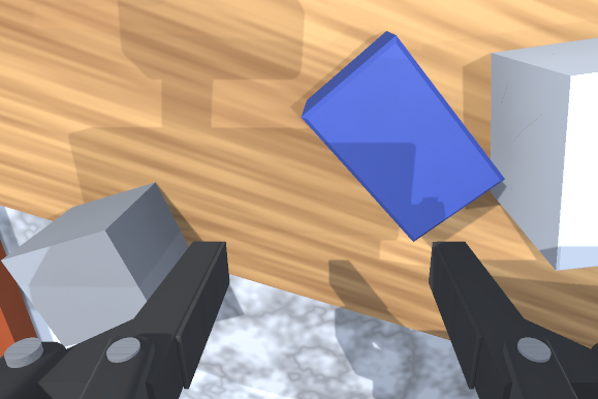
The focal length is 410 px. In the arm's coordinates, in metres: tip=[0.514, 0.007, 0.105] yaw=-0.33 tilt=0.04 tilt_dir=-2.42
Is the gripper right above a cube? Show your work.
Cube: pixel (581, 147)
Going straight down, the gripper lands at: (332, 167)
Offset right in the image ≈ 0.062 m
Offset up in the image ≈ 0.026 m
Image right, in the arm's axes = (cos(yaw), sin(yaw)) = (cos(-0.33), sin(-0.33)) = (0.946, -0.324)
Image up, in the arm's axes = (-sin(yaw), cos(yaw)) = (0.324, 0.946)
Move = offset right · image right + offset up · image up = 0.062 · (0.946, -0.324) + 0.026 · (0.324, 0.946) = (0.067, 0.005) m
Goal = tip + move = (0.514, 0.007) + (0.067, 0.005) = (0.581, 0.012) m
Length of the move = √(0.067² + 0.005²) = 0.067 m
Lined up (within 0.02 m)? 0.067 ≥ 0.02, so no
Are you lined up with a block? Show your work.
Block: pixel (400, 137)
Going straight down, the gripper lands at: (332, 167)
Offset right in the image ≈ 0.021 m
Offset up in the image ≈ 0.021 m
Image right, in the arm's axes = (cos(yaw), sin(yaw)) = (cos(-0.33), sin(-0.33)) = (0.946, -0.324)
Image up, in the arm's axes = (-sin(yaw), cos(yaw)) = (0.324, 0.946)
Move = offset right · image right + offset up · image up = 0.021 · (0.946, -0.324) + 0.021 · (0.324, 0.946) = (0.027, 0.013) m
Goal = tip + move = (0.514, 0.007) + (0.027, 0.013) = (0.541, 0.020) m
Length of the move = √(0.027² + 0.013²) = 0.030 m
Lined up (within 0.02 m)? 0.030 ≥ 0.02, so no
